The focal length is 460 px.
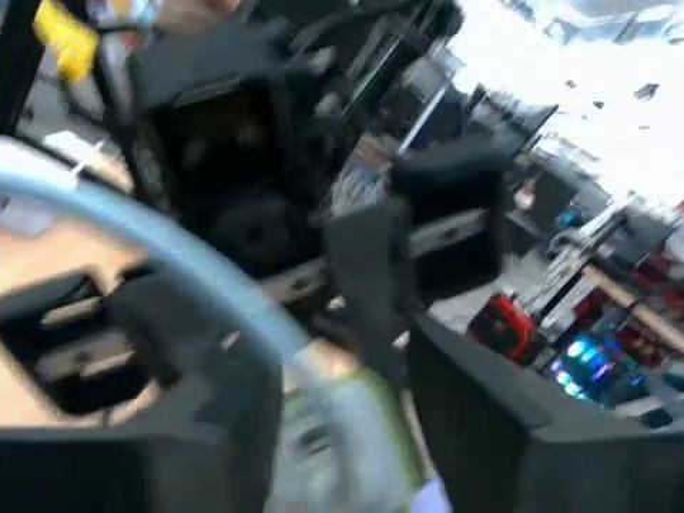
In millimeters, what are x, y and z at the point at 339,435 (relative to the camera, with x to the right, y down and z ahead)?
(-1, 37, 97)

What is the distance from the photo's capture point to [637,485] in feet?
0.150

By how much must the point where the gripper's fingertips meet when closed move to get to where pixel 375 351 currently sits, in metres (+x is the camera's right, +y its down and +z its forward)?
(0.007, 0.007, 0.013)

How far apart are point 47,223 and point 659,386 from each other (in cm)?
338.8

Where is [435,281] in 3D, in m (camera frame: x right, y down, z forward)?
(0.037, 0.010, 0.190)

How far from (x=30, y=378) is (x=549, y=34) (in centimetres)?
471.5

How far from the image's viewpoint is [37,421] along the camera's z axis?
0.293 metres

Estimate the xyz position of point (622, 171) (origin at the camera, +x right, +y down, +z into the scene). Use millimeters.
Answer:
(2211, -672, 3849)

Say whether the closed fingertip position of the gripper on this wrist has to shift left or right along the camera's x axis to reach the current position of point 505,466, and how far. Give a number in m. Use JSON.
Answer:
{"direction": "right", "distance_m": 0.021}

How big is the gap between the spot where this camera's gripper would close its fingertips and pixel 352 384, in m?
0.012

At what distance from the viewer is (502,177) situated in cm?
17.7

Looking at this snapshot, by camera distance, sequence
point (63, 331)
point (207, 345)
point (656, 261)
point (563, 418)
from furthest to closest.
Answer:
point (656, 261) > point (63, 331) > point (207, 345) > point (563, 418)

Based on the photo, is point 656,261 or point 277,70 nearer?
point 277,70

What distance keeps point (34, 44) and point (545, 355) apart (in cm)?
347.9

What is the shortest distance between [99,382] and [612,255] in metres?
4.011

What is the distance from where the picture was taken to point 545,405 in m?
0.067

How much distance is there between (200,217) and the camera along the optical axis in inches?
6.39

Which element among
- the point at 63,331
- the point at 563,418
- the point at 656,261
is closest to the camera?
the point at 563,418

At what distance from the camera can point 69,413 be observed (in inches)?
6.47

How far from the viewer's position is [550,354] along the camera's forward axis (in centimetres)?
333.7

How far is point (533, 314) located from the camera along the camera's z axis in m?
3.246

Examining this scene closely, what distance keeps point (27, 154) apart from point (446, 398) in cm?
55.0

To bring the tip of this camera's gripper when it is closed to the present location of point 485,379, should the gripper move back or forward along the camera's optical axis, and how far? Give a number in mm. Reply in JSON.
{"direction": "back", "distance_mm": 35}

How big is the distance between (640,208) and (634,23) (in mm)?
1516

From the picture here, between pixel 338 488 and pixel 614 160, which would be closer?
pixel 338 488

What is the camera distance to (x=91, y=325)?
0.526 feet

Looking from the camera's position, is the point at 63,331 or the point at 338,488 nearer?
the point at 338,488
